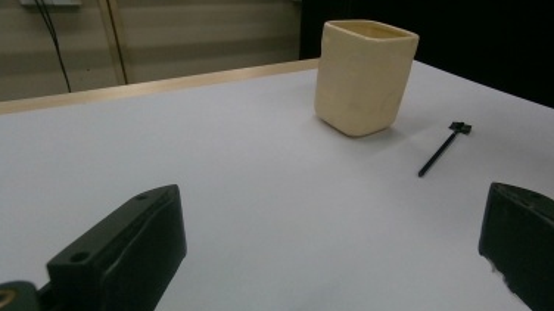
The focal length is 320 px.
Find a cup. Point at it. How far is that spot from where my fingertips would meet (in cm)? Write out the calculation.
Where the fingertips would meet: at (328, 196), depth: about 11.4 cm
Cup: at (369, 47), depth: about 30.5 cm
Ahead = object depth - fingertip depth = 30.5 - 11.4 = 19.1 cm
Right of the fingertips: about 5.5 cm
Down from the fingertips: about -13.0 cm
Distance = sqrt(ahead^2 + right^2 + down^2) = sqrt(19.1^2 + 5.5^2 + (-13.0)^2) = 23.7 cm
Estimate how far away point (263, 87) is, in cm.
46.5
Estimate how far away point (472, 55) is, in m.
0.89
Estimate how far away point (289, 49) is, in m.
1.83
